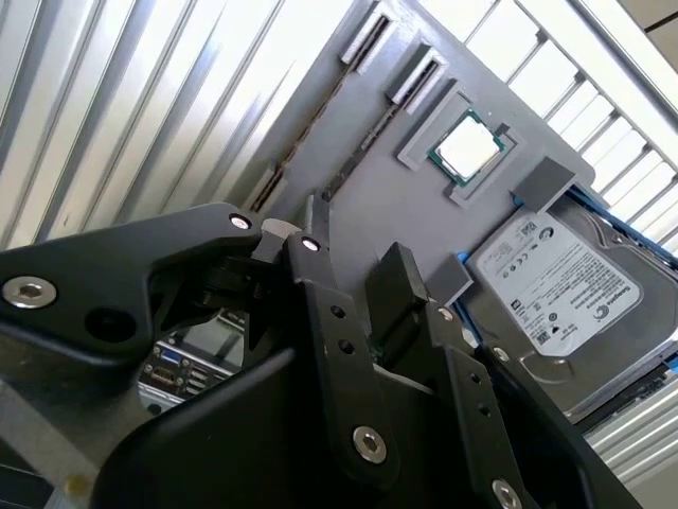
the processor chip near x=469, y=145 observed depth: 10 inches
